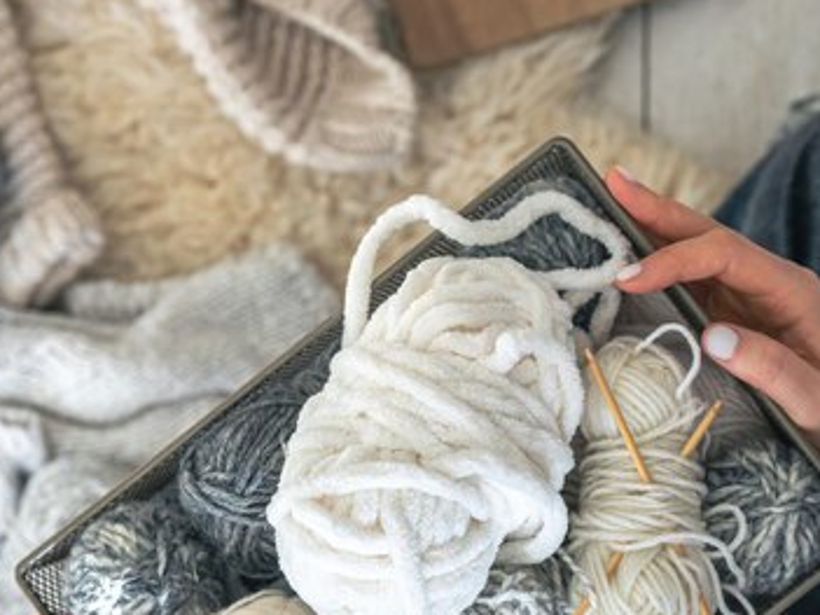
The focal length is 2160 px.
Seen from the camera, which is farther off, the pair of knitting needles near column 617, row 555 or the fluffy white rug near column 251, row 192? -> the fluffy white rug
Depth to the metal tray near column 318, row 349, please. -> 108.0 cm
What's the as-the-crow-flies distance from the cream yarn ball near column 442, row 424 to the pair of knitting needles near column 617, row 555? -> 10.9 cm
